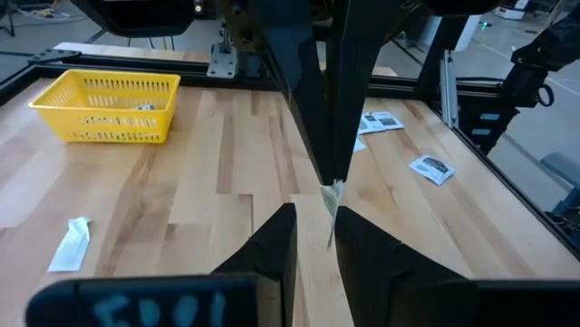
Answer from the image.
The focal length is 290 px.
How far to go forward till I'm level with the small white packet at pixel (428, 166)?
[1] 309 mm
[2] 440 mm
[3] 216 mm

1

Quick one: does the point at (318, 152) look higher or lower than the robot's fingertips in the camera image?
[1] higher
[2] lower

1

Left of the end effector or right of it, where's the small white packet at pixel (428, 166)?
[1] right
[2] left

1

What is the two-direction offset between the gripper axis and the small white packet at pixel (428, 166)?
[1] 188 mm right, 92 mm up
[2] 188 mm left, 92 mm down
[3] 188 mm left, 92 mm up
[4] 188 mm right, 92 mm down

4

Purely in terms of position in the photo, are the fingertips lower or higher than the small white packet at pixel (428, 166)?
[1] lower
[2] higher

1

